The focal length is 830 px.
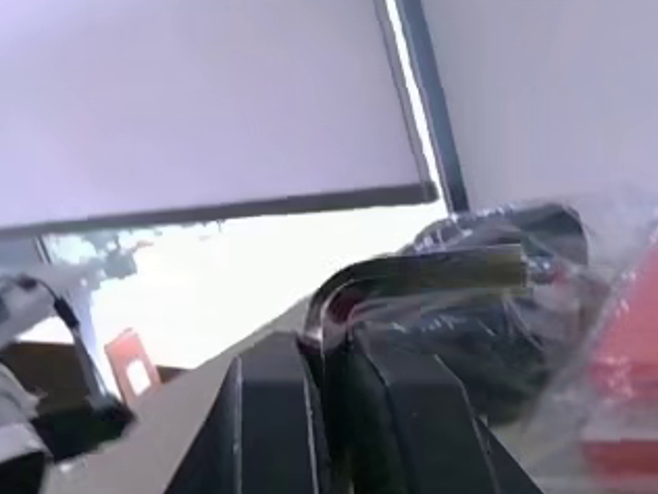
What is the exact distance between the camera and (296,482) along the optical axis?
6.7cm

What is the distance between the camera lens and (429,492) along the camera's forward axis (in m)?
0.066

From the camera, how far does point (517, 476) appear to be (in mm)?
72

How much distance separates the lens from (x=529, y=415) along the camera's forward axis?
0.522 meters

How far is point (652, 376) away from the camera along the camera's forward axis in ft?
1.492

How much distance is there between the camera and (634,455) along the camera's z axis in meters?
0.444

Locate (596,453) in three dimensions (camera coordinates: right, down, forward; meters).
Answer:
(0.143, 0.112, 0.457)

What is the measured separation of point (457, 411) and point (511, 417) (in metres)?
0.478

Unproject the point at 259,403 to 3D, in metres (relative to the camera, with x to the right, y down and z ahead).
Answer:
(-0.007, 0.015, 0.076)

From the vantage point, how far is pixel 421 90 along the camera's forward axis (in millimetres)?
1051

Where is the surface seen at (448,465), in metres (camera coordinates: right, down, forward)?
(0.010, 0.018, 0.069)

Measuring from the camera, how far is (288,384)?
80 millimetres

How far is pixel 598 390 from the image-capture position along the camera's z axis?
0.473m
